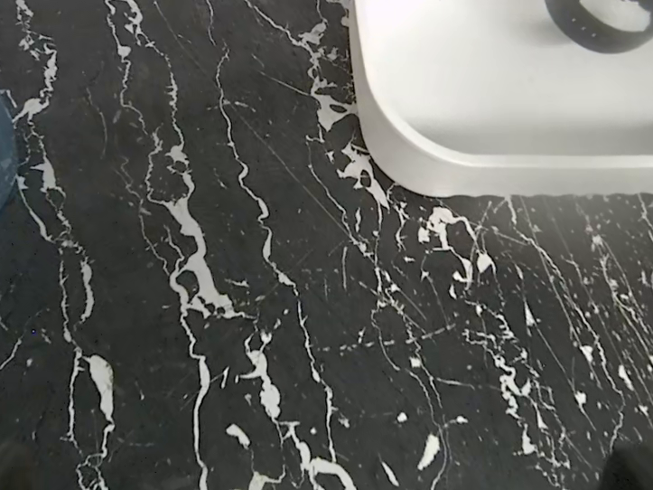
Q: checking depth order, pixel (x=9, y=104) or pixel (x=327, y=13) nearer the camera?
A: pixel (x=9, y=104)
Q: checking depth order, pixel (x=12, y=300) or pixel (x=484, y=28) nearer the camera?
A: pixel (x=12, y=300)
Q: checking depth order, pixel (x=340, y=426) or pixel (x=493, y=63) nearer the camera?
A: pixel (x=340, y=426)
